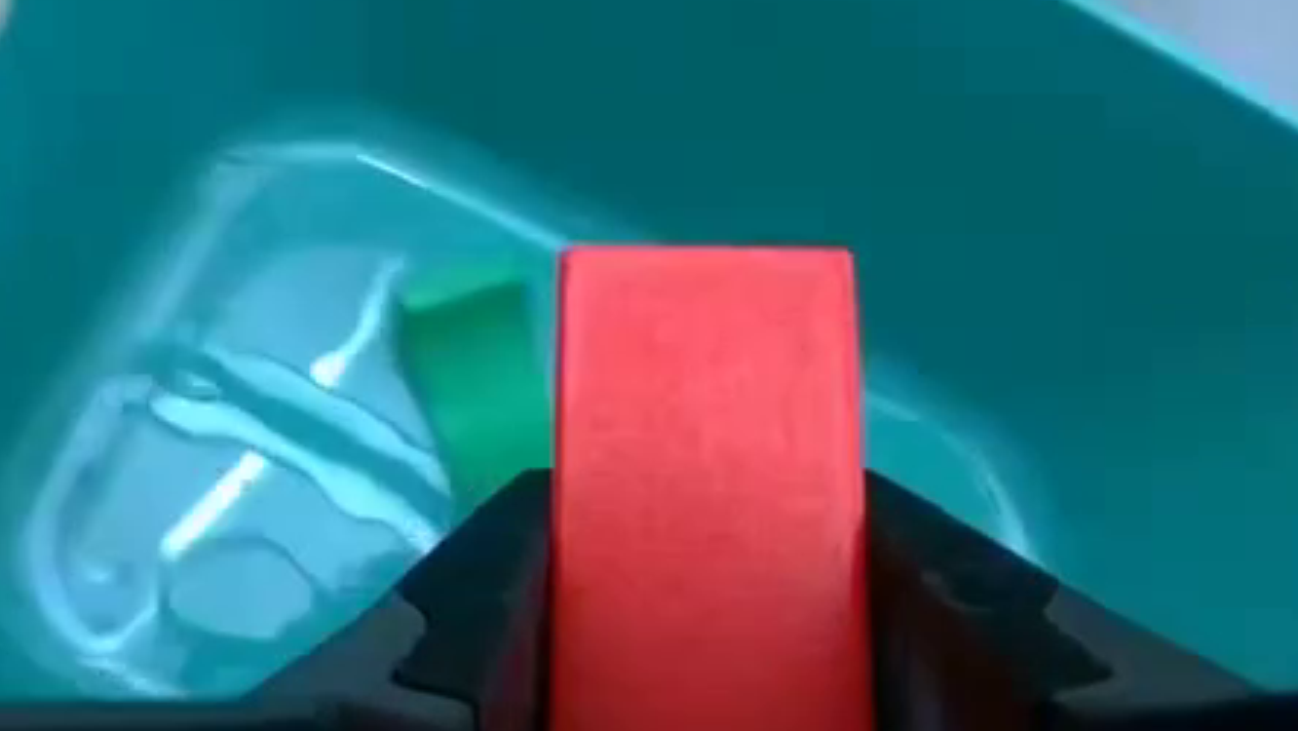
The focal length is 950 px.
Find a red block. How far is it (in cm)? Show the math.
Pixel: (711, 592)
Edge pixels: (553, 557), (863, 557)
Span in the image = 863 - 553 = 310 px
True span ≈ 2.9 cm
Depth = focal length * true span / span in the image = 950 * 2.9 / 310 = 8.9 cm
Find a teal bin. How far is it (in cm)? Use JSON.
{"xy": [404, 42], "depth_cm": 22.5}
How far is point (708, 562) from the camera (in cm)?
8.7
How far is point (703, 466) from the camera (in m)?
0.090
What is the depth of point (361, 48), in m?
0.229
